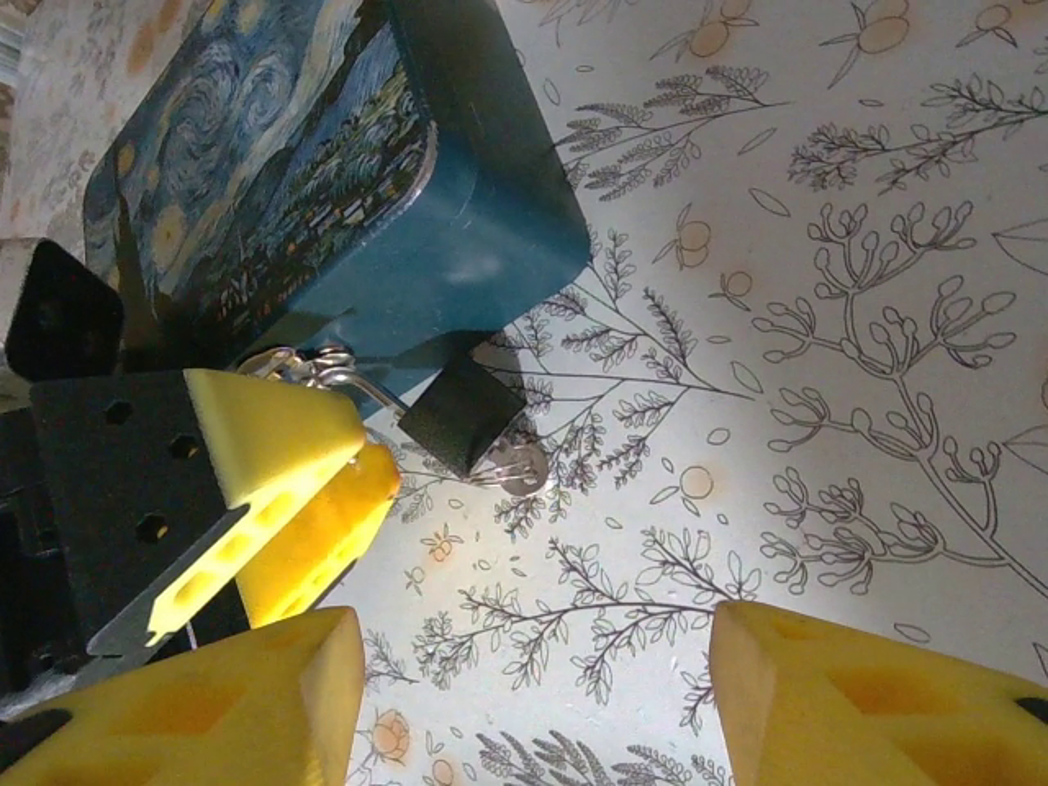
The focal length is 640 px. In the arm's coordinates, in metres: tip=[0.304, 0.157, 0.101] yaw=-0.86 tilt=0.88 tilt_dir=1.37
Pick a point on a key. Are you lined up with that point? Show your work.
Key: pixel (519, 475)
Going straight down, the gripper lands at: (738, 588)
Gap right in the image ≈ -0.068 m
Gap up in the image ≈ 0.033 m
Image right, in the arm's axes = (cos(yaw), sin(yaw)) = (cos(-0.86), sin(-0.86)) = (0.652, -0.758)
Image up, in the arm's axes = (-sin(yaw), cos(yaw)) = (0.758, 0.652)
Move = gap right · image right + gap up · image up = -0.068 · (0.652, -0.758) + 0.033 · (0.758, 0.652) = (-0.019, 0.073) m
New position = tip + move = (0.304, 0.157) + (-0.019, 0.073) = (0.285, 0.230) m
Distance to move = √((-0.019)² + 0.073²) = 0.075 m
Lined up (within 0.02 m)? 0.075 ≥ 0.02, so no
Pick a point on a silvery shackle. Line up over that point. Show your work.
Silvery shackle: pixel (374, 390)
Going straight down, the gripper lands at: (738, 588)
Gap right in the image ≈ -0.099 m
Gap up in the image ≈ 0.060 m
Image right, in the arm's axes = (cos(yaw), sin(yaw)) = (cos(-0.86), sin(-0.86)) = (0.652, -0.758)
Image up, in the arm's axes = (-sin(yaw), cos(yaw)) = (0.758, 0.652)
Move = gap right · image right + gap up · image up = -0.099 · (0.652, -0.758) + 0.060 · (0.758, 0.652) = (-0.019, 0.114) m
New position = tip + move = (0.304, 0.157) + (-0.019, 0.114) = (0.285, 0.271) m
Distance to move = √((-0.019)² + 0.114²) = 0.116 m
Lined up before the move (within 0.02 m)? 0.116 ≥ 0.02, so no
